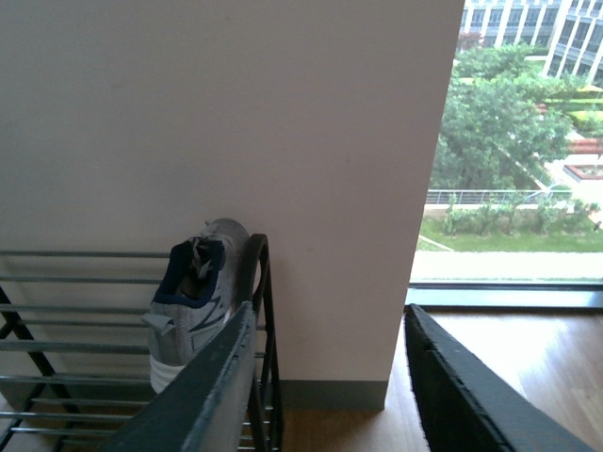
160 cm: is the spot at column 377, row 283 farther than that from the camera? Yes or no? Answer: No
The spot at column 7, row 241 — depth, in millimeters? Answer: 610
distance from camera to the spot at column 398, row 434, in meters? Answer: 0.856
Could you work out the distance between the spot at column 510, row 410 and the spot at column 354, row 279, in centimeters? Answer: 57.7
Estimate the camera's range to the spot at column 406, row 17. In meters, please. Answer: 0.412
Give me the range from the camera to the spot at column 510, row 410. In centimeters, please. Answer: 6.3
